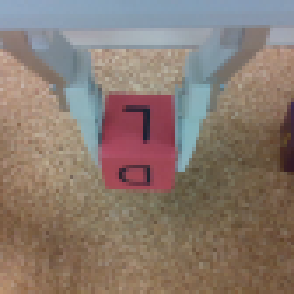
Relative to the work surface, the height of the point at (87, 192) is 0.0 inches.
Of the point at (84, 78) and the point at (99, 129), the point at (84, 78) is higher.
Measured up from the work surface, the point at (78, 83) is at 4.7 inches.
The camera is 9.3 inches above the work surface.
